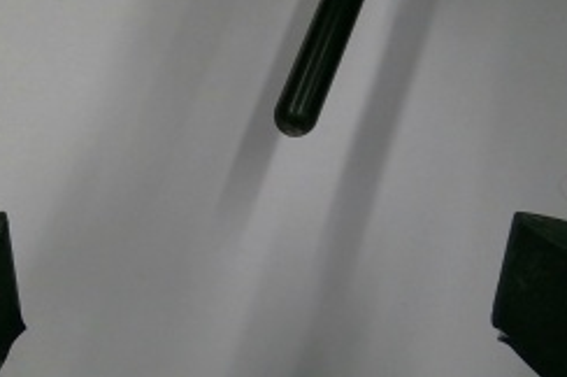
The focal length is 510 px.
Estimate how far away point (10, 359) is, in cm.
17.2
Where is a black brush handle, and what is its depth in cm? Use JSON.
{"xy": [328, 36], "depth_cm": 13.7}
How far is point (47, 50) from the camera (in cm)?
20.8
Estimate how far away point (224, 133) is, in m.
0.19
